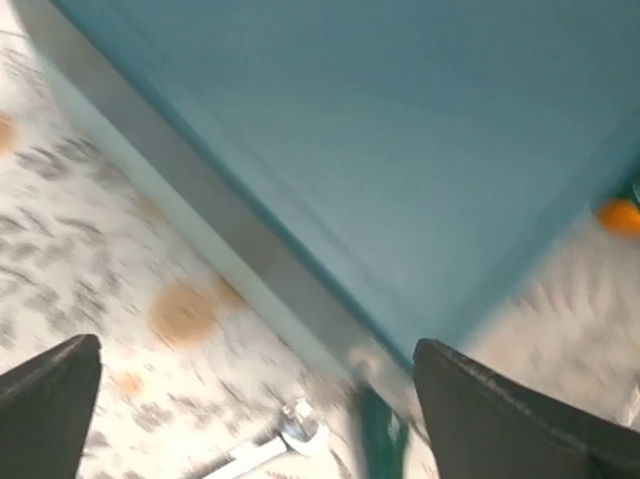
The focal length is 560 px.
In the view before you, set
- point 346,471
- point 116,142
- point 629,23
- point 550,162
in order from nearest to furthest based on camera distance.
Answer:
point 550,162 → point 629,23 → point 116,142 → point 346,471

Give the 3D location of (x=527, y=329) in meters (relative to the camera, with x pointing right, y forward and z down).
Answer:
(0.141, 0.396, 0.062)

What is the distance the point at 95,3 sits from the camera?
0.193 m

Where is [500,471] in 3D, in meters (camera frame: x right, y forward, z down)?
(0.031, 0.097, 0.040)

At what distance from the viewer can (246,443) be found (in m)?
0.332

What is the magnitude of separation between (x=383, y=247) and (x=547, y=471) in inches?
5.03

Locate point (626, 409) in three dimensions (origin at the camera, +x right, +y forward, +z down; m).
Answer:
(0.213, 0.405, 0.119)

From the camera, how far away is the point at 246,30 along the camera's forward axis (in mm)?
208

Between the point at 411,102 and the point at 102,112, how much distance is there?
140 mm

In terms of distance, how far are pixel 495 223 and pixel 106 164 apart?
0.773 ft

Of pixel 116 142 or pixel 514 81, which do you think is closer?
pixel 514 81

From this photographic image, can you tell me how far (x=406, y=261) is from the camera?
0.679 feet

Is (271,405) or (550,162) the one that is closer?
(550,162)

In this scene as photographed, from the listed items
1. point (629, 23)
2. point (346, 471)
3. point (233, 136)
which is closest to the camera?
point (233, 136)

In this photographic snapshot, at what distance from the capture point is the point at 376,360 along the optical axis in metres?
0.221

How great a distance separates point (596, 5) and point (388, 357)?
6.77 inches

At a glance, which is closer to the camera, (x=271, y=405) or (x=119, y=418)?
(x=119, y=418)

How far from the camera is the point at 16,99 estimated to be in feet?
1.096

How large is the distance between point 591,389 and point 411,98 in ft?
0.931

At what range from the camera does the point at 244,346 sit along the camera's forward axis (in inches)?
13.51

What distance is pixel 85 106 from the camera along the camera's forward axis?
27.7 centimetres

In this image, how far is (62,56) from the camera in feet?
0.772

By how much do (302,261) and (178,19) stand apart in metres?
0.097
